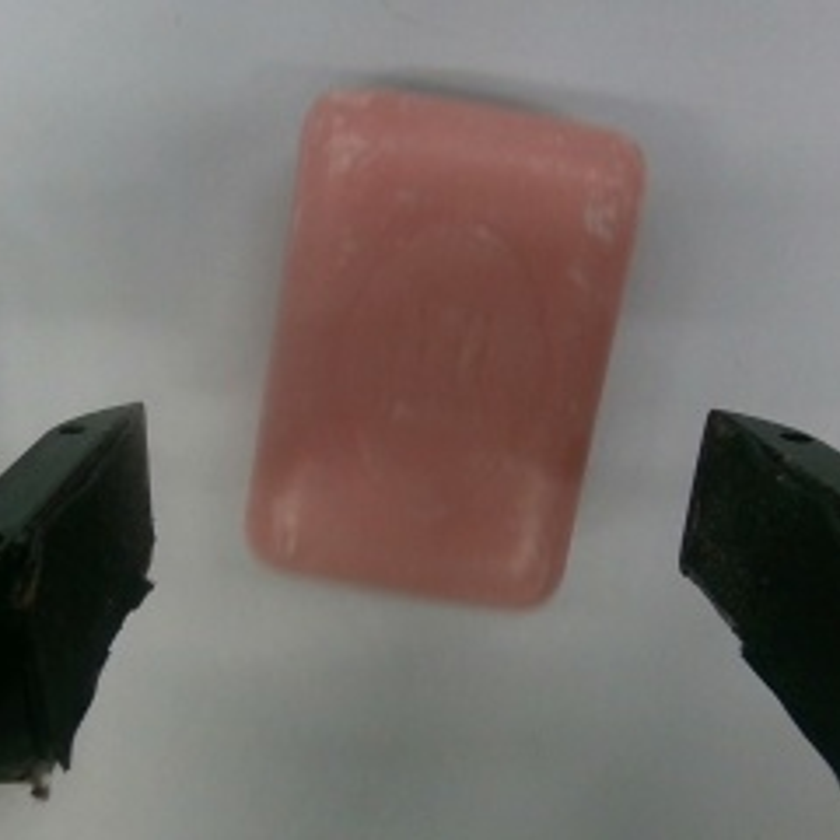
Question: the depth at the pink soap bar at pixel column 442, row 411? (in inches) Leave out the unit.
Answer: 4.6

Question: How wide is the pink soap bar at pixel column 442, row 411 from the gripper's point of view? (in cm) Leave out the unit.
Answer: 5.1

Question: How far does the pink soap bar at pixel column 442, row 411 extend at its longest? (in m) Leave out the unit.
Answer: 0.076

